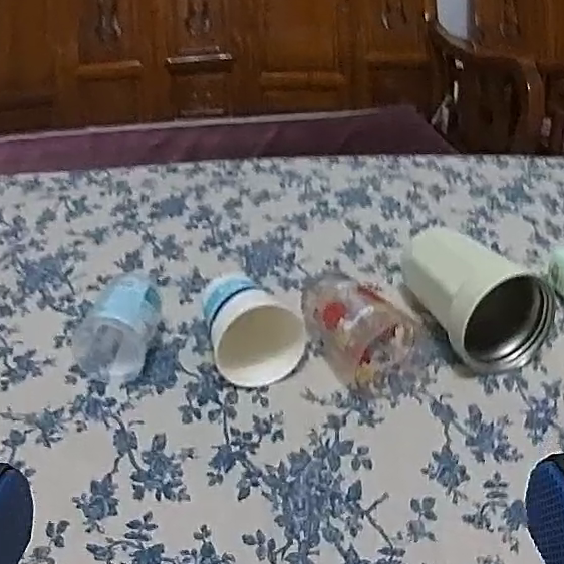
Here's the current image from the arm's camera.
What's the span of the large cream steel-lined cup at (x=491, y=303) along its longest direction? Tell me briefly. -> It measures roughly 0.136 meters.
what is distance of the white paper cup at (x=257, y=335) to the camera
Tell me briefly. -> About 0.463 meters from the camera.
